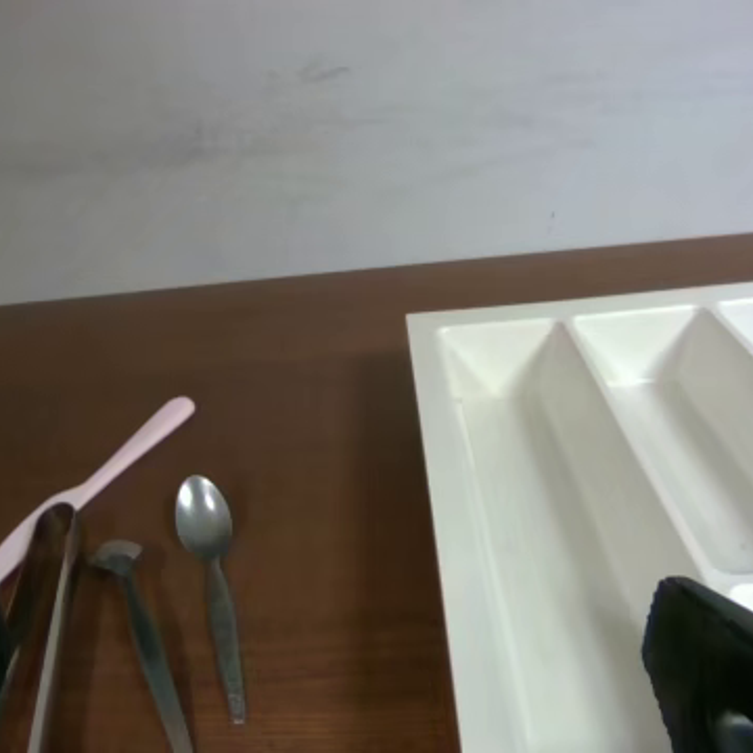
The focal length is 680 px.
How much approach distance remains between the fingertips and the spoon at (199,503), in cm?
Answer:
20.0 centimeters ahead.
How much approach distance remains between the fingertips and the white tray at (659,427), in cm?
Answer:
26.0 centimeters ahead.
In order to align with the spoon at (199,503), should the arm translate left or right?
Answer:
Pretty sure it's left.
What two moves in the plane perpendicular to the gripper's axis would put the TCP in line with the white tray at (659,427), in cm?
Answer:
Shift 18.5 centimeters right and 12.1 centimeters down.
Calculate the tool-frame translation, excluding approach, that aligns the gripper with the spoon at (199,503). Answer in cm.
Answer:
Move the gripper 6.4 centimeters left and 12.8 centimeters down.
